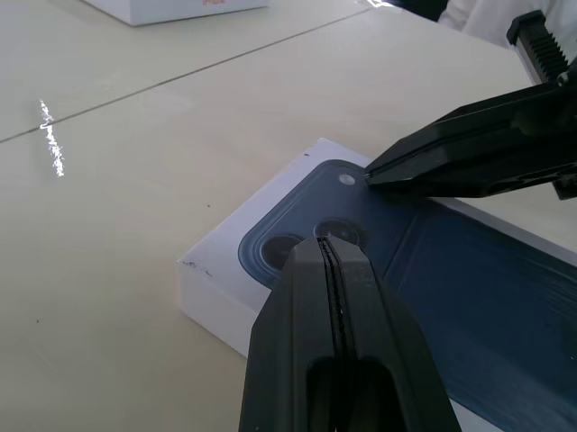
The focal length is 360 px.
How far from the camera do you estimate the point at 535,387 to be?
9.5 cm

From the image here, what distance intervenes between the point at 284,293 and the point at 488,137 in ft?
0.305

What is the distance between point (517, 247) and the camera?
13.5 centimetres

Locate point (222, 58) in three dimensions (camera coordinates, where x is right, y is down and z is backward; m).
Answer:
(-0.051, -0.125, -0.274)

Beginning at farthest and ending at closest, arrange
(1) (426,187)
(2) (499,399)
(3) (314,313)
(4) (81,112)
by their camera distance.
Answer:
(4) (81,112) → (1) (426,187) → (2) (499,399) → (3) (314,313)

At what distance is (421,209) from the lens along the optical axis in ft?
0.463

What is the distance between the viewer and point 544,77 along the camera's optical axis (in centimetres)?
12.5

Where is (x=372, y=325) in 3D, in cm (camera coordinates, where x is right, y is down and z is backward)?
(1.5, 1.9, -6.2)

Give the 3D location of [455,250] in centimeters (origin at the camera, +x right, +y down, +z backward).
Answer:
(6.1, 1.2, -12.9)

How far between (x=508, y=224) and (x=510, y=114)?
0.050 m

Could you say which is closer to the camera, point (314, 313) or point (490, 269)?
point (314, 313)

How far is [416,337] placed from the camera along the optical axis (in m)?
0.064

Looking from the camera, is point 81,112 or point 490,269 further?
point 81,112

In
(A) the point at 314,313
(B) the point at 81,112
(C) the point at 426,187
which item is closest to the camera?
(A) the point at 314,313

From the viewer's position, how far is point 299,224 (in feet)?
0.405

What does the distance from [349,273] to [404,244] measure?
0.061m

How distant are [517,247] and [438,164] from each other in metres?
0.048

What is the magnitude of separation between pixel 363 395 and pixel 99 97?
0.214m

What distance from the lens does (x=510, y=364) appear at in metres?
0.100

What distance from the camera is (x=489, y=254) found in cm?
13.0

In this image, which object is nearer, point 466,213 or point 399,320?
point 399,320

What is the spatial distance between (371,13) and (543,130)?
0.452 m

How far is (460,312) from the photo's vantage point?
0.111 metres
